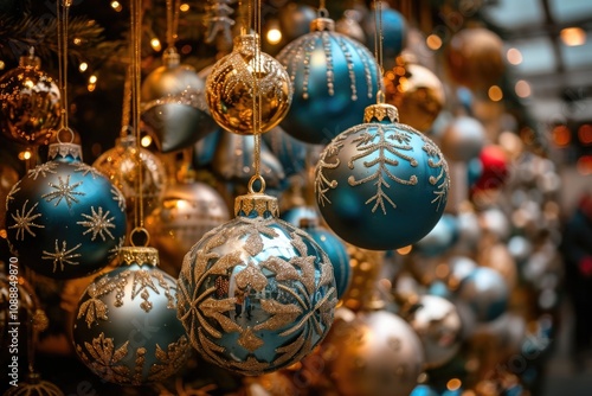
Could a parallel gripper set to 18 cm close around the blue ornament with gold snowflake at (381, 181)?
Yes
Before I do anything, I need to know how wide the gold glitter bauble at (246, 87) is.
About 6.1 cm
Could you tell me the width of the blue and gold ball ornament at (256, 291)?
About 8.6 cm
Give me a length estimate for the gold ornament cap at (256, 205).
About 2.5 cm
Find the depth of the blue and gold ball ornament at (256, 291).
About 74.6 cm
